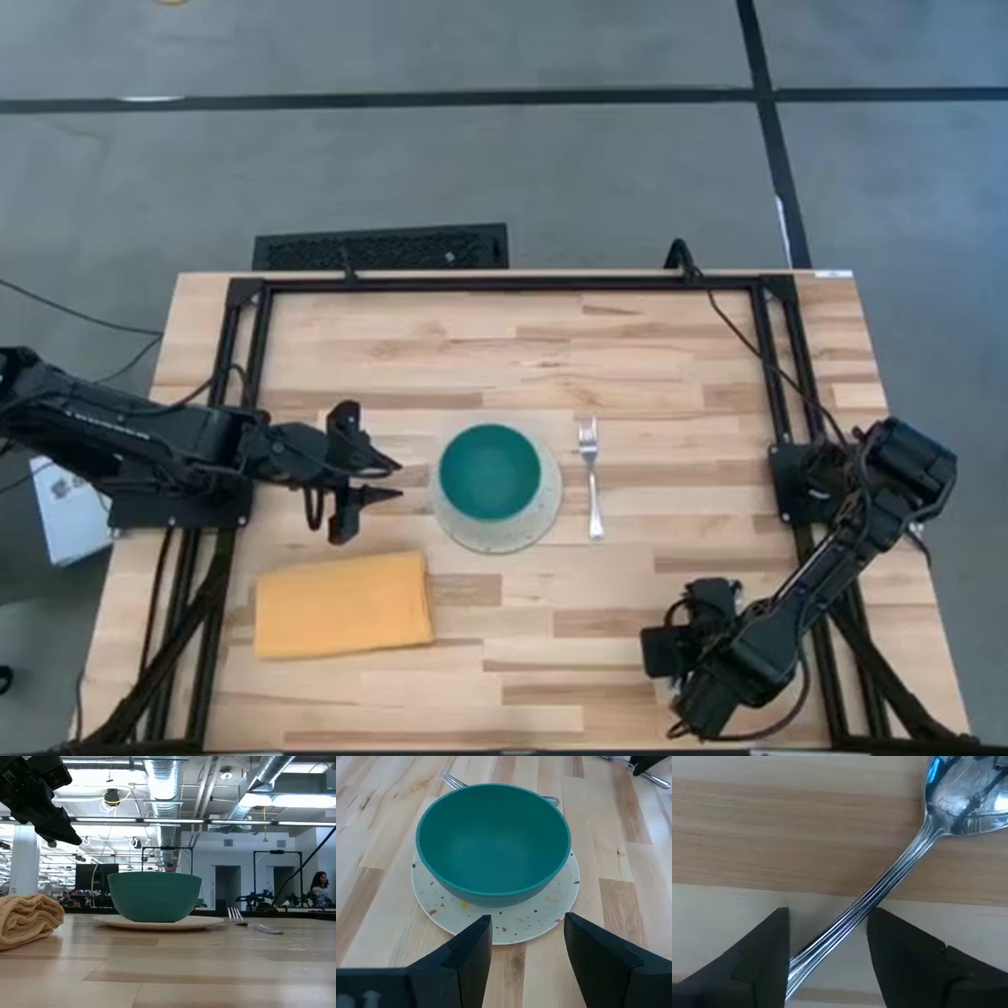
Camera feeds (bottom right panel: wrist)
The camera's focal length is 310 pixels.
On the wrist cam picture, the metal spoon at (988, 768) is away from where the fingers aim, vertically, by 51 millimeters up.
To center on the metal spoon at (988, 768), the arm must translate right.
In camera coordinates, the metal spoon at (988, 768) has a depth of 95 millimeters.
